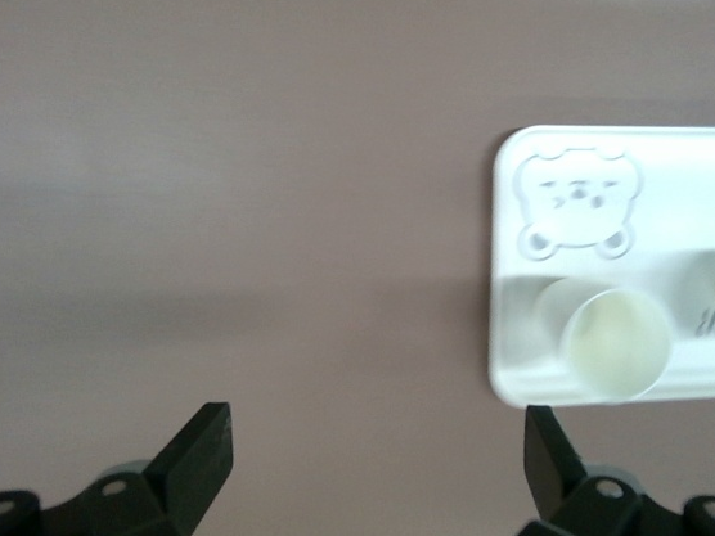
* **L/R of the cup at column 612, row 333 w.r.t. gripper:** Right.
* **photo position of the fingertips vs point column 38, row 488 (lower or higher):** Higher.
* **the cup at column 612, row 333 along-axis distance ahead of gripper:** 9.2 inches.
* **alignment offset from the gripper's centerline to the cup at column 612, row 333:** Right: 6.8 inches; down: 1.2 inches.
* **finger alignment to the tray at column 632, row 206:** Right: 7.4 inches; up: 2.8 inches.
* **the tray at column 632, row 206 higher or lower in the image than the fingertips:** Higher.
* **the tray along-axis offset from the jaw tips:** 9.4 inches.
